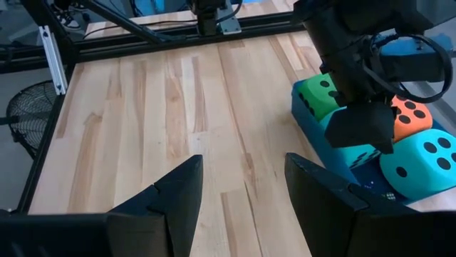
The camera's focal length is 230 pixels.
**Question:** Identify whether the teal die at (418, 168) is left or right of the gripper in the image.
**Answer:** Right

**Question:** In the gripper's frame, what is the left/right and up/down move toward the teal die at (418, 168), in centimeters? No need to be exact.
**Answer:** 26 centimeters right, 11 centimeters down

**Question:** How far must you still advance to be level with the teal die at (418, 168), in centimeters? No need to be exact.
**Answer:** 18 centimeters

